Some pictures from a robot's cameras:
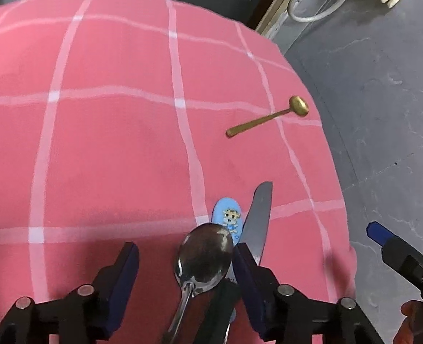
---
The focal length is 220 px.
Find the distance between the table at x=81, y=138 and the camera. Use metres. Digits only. 0.130
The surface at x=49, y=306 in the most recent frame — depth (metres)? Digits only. 0.057
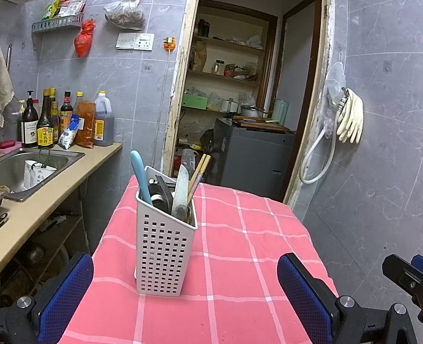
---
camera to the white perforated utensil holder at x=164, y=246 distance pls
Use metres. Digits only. 0.263
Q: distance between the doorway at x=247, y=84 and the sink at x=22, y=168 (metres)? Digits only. 2.181
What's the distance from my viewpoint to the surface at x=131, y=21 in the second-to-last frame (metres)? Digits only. 0.190
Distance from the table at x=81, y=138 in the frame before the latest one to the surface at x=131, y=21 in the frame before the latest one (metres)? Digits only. 0.156
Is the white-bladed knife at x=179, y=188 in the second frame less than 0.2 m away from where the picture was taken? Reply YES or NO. NO
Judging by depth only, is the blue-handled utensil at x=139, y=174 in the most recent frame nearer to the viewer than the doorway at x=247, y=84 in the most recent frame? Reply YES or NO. YES
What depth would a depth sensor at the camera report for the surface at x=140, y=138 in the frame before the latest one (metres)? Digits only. 0.150
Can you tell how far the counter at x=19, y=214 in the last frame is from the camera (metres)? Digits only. 0.354
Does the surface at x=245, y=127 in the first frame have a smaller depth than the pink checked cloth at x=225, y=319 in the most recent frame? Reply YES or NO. YES
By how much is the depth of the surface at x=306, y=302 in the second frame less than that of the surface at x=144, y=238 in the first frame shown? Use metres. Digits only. 0.049
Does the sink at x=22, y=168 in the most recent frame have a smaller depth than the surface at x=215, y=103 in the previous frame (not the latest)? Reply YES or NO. NO
